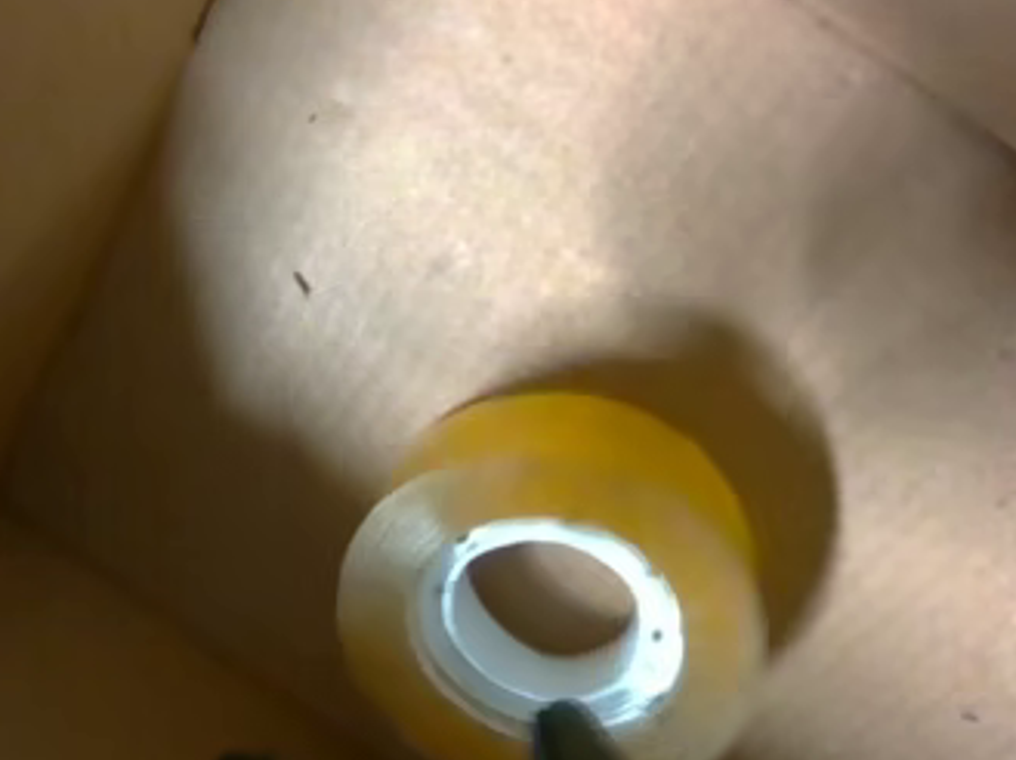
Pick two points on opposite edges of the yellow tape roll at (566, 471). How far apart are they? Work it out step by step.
Real size: about 5.4 cm
Edge pixels: (337, 601), (750, 584)
Apparent size = sqrt((750 - 337)^2 + (601 - 584)^2) = 413 px
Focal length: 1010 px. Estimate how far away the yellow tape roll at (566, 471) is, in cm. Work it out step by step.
Distance = focal length * real size / apparent size = 1010 * 5.4 / 413 = 13.2 cm
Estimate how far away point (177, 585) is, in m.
0.17
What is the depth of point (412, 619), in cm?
13.4
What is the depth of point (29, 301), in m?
0.13
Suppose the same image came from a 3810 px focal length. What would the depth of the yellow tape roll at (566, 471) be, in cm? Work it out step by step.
Distance = focal length * real size / apparent size = 3810 * 5.4 / 413 = 49.8 cm
